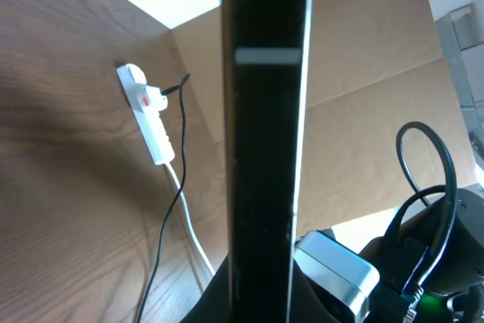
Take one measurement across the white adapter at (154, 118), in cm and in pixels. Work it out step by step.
Physical size ≈ 20.7 cm
Endpoints: (132, 63), (172, 159)
Size in pixels = √((172 − 132)² + (159 − 63)²) = 104 px
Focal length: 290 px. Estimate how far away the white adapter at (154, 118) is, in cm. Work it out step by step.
Depth = focal length × physical size / size in pixels = 290 × 20.7 / 104 = 57.7 cm
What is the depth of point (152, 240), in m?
0.499
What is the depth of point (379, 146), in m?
0.895
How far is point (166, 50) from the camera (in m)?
0.881
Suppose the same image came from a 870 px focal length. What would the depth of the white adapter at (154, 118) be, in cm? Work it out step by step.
Depth = focal length × physical size / size in pixels = 870 × 20.7 / 104 = 173.2 cm
